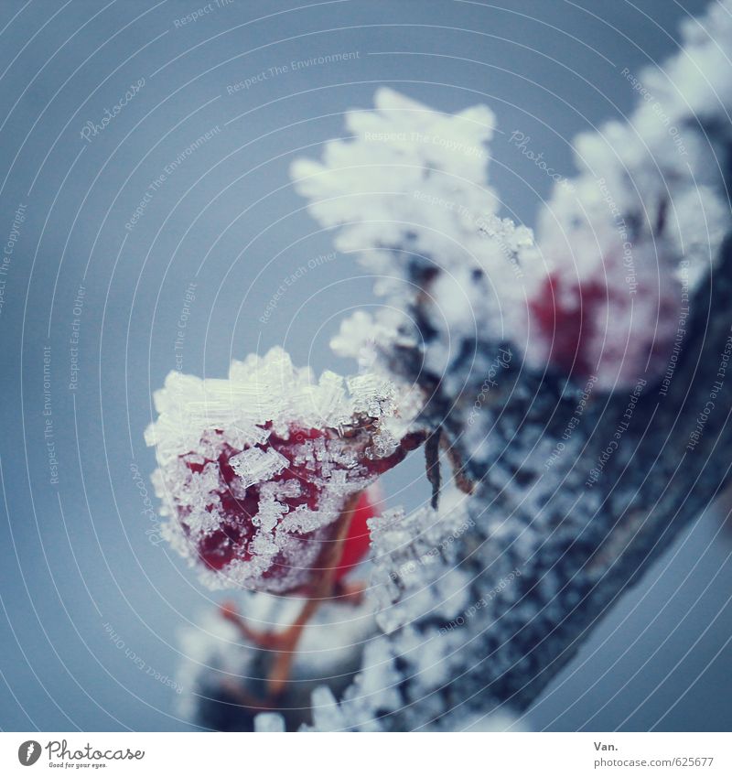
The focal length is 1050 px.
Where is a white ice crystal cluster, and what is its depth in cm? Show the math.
Location: (421, 222)
Edge pixels: (374, 99), (473, 335)
Size in pixels = sqrt((473 - 374)**2 + (335 - 99)**2) = 256 px
Physical size ~ 1.2 cm
Distance = focal length * physical size / size in pixels = 1050 * 1.2 / 256 = 4.9 cm
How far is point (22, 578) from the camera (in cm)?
5.0
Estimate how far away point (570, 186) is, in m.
0.049
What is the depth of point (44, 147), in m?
0.049
